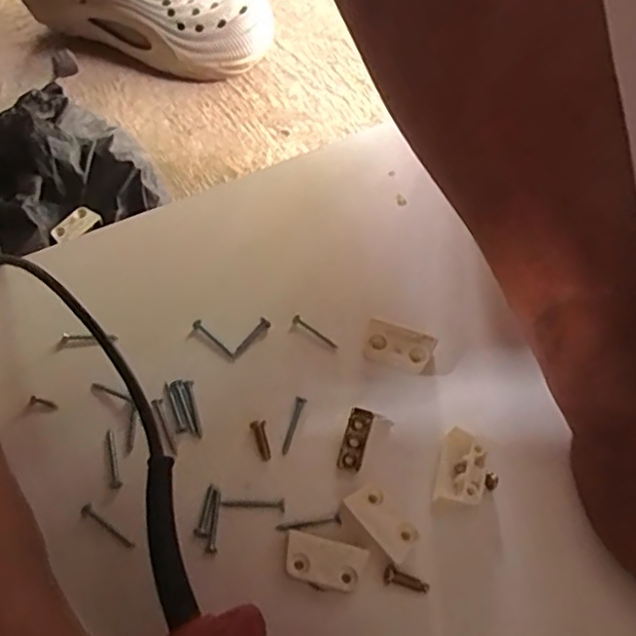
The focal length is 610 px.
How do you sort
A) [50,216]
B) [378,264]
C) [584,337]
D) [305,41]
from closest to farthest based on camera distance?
[584,337] → [378,264] → [50,216] → [305,41]

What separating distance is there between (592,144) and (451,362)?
0.136 metres

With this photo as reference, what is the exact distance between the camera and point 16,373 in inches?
12.81

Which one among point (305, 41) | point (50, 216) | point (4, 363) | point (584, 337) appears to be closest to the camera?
point (584, 337)

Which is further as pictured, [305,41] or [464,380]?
[305,41]

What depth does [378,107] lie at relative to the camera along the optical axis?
635 mm

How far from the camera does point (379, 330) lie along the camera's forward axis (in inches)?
13.63

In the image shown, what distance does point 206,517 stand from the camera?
0.968 ft

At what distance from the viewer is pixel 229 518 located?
298 mm

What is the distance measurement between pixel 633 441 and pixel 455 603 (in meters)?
0.109

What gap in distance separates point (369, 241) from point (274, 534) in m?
0.190

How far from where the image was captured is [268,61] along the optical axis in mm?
656

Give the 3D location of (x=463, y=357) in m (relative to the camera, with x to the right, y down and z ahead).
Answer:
(0.080, 0.023, 0.354)

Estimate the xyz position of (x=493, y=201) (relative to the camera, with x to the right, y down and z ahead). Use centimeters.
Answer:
(7.3, -4.9, 27.3)

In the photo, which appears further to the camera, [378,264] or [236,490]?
[378,264]

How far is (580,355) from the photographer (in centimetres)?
29.3

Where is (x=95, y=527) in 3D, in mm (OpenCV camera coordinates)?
(-109, 103, 288)

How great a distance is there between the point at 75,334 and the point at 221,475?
11.9 cm

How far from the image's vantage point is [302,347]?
0.351 meters

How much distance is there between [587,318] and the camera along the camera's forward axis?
0.283 meters

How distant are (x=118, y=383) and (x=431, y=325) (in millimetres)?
181

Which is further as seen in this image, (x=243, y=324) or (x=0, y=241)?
(x=0, y=241)

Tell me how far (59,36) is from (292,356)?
21.02 inches
